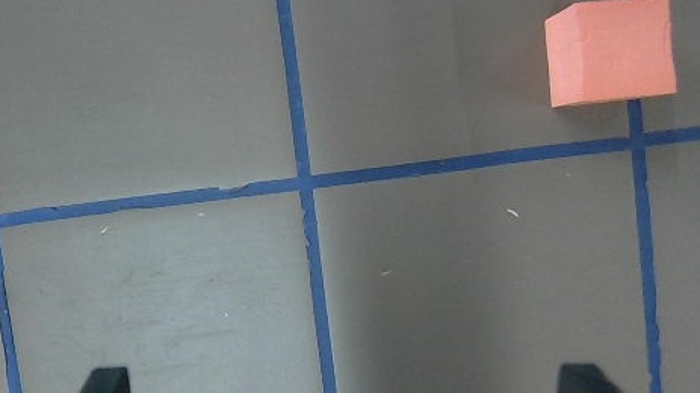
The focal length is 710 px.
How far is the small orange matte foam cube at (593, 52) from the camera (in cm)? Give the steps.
Actual size ≈ 7.8 cm
Edge pixels: (547, 57), (670, 44)
Size in pixels = sqrt((670 - 547)^2 + (57 - 44)^2) = 124 px
Depth = focal length * actual size / size in pixels = 710 * 7.8 / 124 = 44.7 cm
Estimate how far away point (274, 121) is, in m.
0.518
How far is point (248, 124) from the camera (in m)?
0.519
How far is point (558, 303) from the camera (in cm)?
52.1
